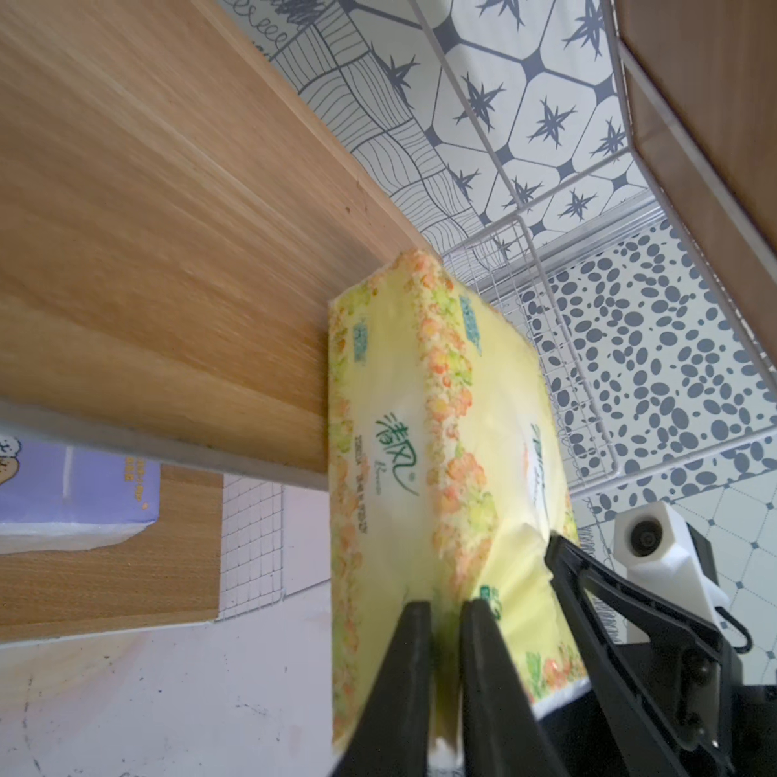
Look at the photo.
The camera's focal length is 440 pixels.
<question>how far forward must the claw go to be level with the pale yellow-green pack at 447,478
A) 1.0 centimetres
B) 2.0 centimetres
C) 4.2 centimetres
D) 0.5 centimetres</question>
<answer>B</answer>
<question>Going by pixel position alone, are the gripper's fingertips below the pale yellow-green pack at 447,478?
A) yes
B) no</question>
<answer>A</answer>
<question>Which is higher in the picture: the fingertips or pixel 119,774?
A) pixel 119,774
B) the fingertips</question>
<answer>B</answer>
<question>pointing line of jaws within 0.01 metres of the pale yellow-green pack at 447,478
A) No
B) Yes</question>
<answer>A</answer>
